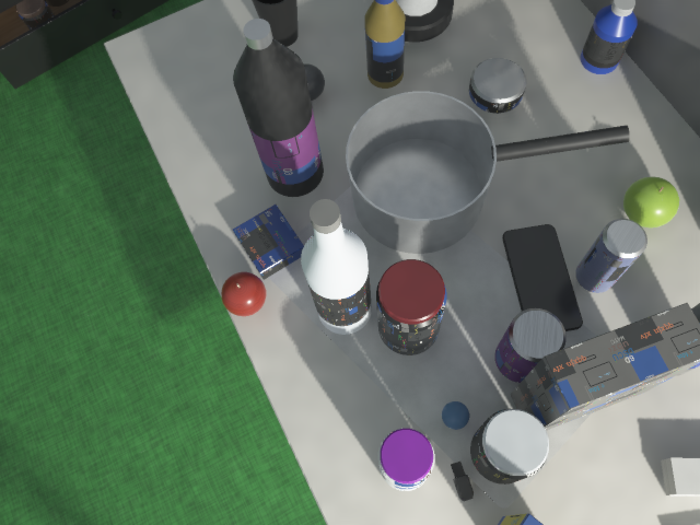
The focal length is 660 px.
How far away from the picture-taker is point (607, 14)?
0.96 meters

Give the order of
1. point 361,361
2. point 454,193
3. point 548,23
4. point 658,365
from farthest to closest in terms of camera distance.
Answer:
point 548,23
point 454,193
point 361,361
point 658,365

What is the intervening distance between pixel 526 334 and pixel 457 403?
0.14 metres

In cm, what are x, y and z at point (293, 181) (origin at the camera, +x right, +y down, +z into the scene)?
(-8.1, -11.7, 94.7)

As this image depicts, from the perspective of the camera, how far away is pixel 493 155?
0.87 metres

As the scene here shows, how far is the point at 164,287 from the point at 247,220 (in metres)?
0.79

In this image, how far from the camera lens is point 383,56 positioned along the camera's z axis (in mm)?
985

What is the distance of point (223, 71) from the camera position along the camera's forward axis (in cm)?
108.9

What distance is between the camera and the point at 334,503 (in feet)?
2.71

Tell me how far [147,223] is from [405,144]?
0.95 meters

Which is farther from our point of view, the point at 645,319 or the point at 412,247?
the point at 412,247

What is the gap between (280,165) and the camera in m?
0.91

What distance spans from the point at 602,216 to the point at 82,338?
124.8cm

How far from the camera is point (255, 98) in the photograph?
775 mm

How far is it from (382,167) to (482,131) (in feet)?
0.55

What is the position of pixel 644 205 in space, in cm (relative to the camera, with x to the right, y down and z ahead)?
(40.0, -7.8, 89.2)

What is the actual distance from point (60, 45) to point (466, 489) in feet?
5.58

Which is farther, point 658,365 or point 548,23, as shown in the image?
point 548,23

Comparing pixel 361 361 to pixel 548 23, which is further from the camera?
pixel 548 23

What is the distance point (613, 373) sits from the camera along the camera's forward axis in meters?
0.66

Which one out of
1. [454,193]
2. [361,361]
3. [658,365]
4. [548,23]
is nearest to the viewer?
[658,365]

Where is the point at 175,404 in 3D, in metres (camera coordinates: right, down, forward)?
(-0.410, 0.333, 1.545)

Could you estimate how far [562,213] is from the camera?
3.140 feet
